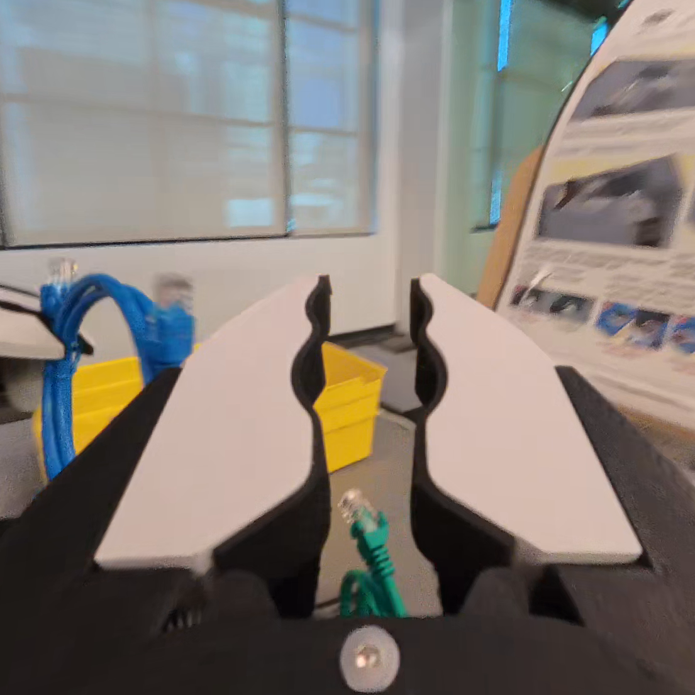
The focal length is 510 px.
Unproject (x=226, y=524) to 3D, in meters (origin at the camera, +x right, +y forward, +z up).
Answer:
(-0.016, 0.070, -0.023)

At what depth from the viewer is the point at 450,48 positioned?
133.49 inches

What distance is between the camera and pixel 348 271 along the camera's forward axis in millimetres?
3652

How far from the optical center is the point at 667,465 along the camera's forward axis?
0.074m

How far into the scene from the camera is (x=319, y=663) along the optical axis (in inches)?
2.10

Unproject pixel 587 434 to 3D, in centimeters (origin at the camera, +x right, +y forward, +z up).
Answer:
(3.9, 8.0, -1.3)

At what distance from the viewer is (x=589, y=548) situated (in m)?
0.065

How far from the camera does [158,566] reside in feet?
0.219

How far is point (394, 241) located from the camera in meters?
3.852

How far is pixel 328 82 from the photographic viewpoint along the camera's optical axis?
3.274 metres

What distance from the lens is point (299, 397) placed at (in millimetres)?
92

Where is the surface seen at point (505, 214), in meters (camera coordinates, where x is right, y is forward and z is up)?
(0.165, 0.501, 0.140)
